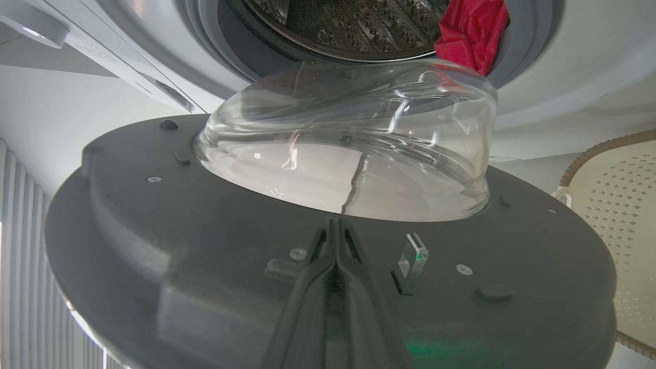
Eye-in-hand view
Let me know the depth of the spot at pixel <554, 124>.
35.8 cm
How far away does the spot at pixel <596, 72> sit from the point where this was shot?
23.0 cm
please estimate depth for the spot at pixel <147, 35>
26.8 cm
